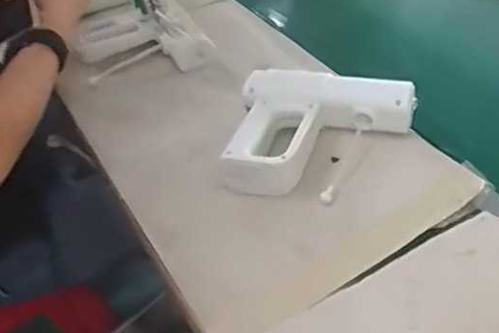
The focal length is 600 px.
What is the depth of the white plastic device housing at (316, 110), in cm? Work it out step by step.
Opposite edges: (235, 133), (407, 133)
True size ≈ 20.5 cm
Size in pixels = 407 - 235 = 172 px
Distance = focal length * true size / size in pixels = 600 * 20.5 / 172 = 71.5 cm
